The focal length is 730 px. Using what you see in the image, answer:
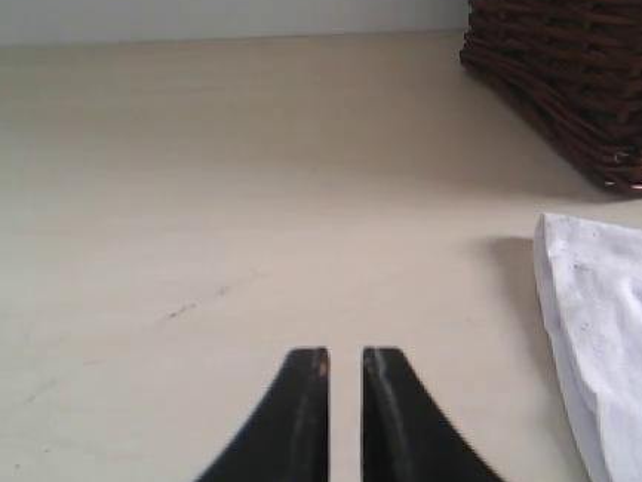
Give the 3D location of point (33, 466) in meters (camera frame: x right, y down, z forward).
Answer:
(-0.117, 0.091, 0.308)

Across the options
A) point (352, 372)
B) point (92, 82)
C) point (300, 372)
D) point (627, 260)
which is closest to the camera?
point (300, 372)

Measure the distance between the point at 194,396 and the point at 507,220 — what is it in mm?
215

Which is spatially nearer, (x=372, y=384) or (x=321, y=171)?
(x=372, y=384)

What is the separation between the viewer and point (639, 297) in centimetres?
37.7

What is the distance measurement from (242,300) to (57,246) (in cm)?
11.8

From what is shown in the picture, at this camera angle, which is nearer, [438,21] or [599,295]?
[599,295]

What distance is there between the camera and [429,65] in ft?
2.023

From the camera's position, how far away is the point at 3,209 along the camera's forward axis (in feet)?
1.478

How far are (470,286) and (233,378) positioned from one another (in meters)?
0.135

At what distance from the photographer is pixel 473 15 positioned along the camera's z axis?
56.4 centimetres

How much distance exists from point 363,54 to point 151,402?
15.81 inches

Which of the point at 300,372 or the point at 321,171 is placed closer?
the point at 300,372

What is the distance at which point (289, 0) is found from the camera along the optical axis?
64.6 centimetres

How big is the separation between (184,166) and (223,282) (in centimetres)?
12.4

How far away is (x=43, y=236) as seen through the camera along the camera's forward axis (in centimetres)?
42.9

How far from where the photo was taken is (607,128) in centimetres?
44.7

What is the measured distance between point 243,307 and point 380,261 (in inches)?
3.20

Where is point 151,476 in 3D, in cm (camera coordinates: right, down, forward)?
(-6.8, 9.5, 30.3)

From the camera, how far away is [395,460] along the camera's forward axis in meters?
0.086

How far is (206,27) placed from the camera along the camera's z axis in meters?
0.653

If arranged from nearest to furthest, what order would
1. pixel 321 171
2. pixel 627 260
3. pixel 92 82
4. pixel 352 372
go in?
pixel 352 372 → pixel 627 260 → pixel 321 171 → pixel 92 82

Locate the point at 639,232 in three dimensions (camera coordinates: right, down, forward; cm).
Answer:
(18.5, -0.5, 42.2)
